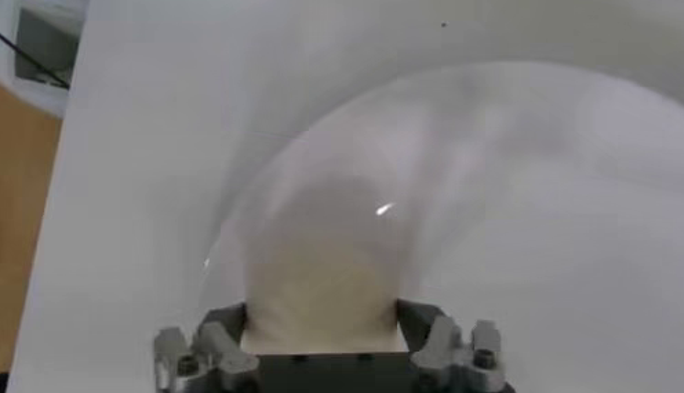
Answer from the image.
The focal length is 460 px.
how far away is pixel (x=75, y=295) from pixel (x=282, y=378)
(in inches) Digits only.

7.0

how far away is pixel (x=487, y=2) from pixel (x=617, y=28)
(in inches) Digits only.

2.7

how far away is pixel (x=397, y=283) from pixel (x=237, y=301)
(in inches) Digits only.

3.4

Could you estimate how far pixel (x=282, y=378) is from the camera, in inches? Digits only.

6.0

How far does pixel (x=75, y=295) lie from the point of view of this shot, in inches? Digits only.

10.3

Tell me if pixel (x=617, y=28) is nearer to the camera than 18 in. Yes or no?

Yes

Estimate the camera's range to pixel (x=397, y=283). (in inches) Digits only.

9.8

